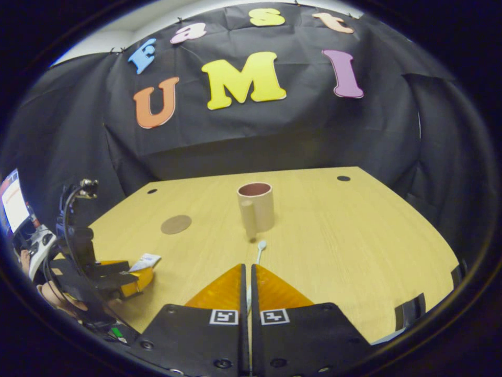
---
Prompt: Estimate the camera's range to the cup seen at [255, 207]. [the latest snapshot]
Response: ~33.1 cm

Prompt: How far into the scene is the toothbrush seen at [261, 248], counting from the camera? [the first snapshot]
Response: ~30.9 cm

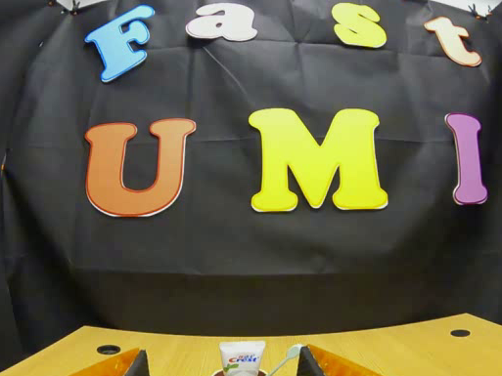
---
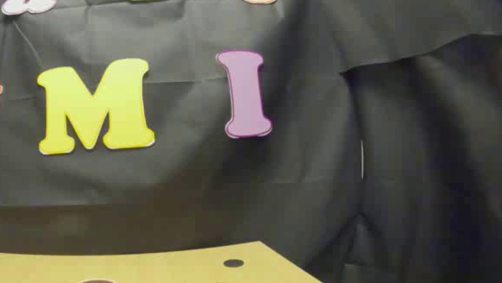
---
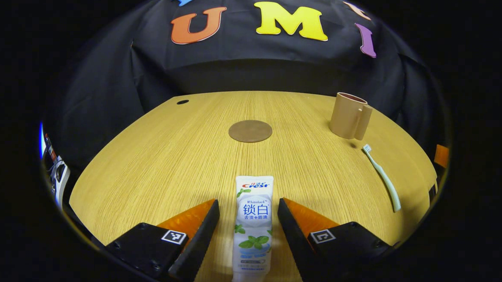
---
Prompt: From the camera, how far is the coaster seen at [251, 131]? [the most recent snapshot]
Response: ~26.3 cm

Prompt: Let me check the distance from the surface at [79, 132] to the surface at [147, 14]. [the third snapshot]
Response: ~53.4 cm

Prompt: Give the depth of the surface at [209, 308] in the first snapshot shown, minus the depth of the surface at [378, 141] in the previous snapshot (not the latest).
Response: -77.7 cm

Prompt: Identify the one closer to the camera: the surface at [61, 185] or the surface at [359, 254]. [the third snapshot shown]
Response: The surface at [61, 185]

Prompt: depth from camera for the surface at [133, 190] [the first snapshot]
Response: ~88.0 cm

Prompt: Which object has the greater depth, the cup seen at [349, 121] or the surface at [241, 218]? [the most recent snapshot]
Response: The cup seen at [349, 121]

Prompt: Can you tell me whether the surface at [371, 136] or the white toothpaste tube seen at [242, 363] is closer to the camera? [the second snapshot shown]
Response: The white toothpaste tube seen at [242, 363]

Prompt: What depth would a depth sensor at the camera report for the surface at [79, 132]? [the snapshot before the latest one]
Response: ~68.3 cm

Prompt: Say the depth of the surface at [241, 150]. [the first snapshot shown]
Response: ~71.5 cm

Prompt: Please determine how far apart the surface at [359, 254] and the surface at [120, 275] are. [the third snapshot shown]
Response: ~79.7 cm

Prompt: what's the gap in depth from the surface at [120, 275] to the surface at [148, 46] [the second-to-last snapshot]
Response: ~29.1 cm

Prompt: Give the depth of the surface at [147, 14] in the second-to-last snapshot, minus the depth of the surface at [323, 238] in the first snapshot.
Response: 53.7 cm

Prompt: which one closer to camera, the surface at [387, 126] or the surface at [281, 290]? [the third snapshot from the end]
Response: The surface at [281, 290]

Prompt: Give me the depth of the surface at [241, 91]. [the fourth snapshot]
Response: ~55.1 cm

